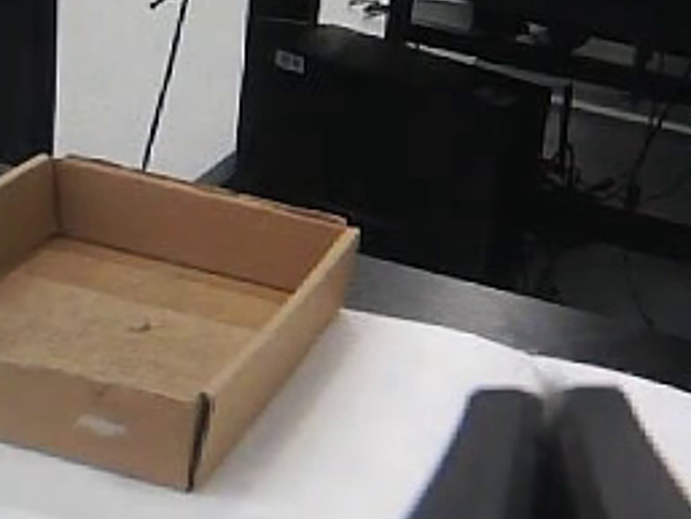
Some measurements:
[request] From the camera, how far is the surface at (684, 224)? Answer in metres. Number only.
[reply] 2.34
[request] Could you estimate how far the surface at (450, 63) is from the camera? Answer in metres. Number only.
[reply] 2.07
[request] depth of the surface at (47, 141)
Answer in metres. Number only.
[reply] 1.69
[request] From where this photo was taken, how far away is the surface at (385, 235)? Answer in metres. Number only.
[reply] 2.07
[request] Which sits closer to the camera, the surface at (138, 369) or the surface at (162, 55), in this frame?
[reply] surface at (138, 369)
